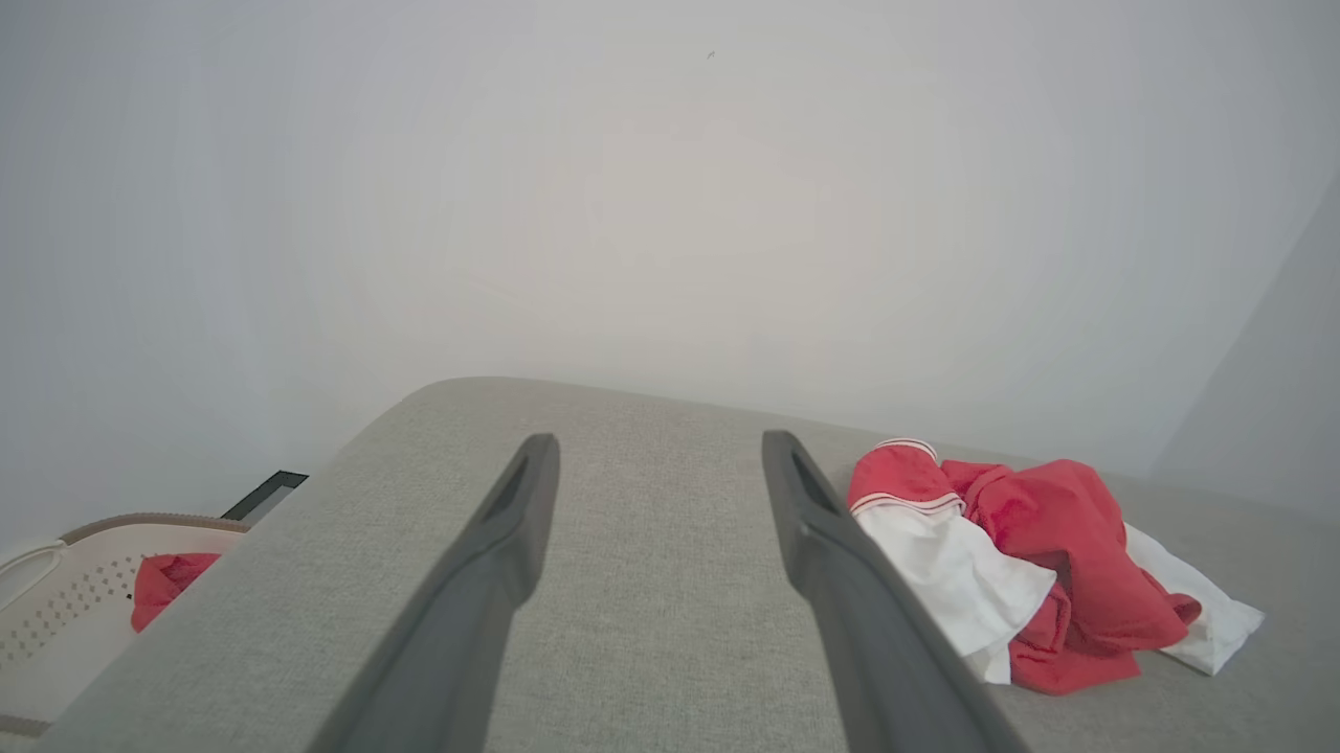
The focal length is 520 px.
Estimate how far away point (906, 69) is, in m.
0.547
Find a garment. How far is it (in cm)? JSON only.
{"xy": [979, 589], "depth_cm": 26.2}
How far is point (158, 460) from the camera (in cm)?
64.5
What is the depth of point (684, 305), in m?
0.674
